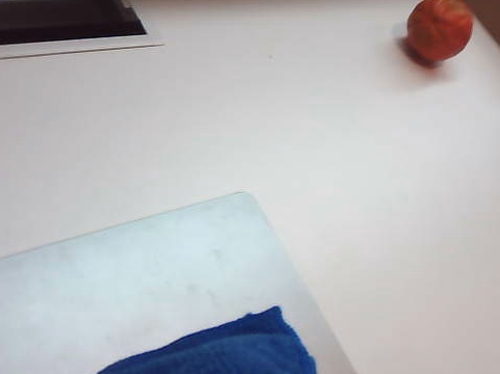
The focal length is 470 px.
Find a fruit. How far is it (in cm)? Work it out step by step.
Location: (440, 21)
Opposite edges: (408, 28), (471, 28)
Span in the image = 471 - 408 = 63 px
Real span ≈ 7.3 cm
Depth = focal length · real span / span in the image = 470 · 7.3 / 63 = 54.5 cm
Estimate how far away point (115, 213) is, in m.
0.355
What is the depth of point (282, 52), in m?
0.515
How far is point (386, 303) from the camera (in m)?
0.405
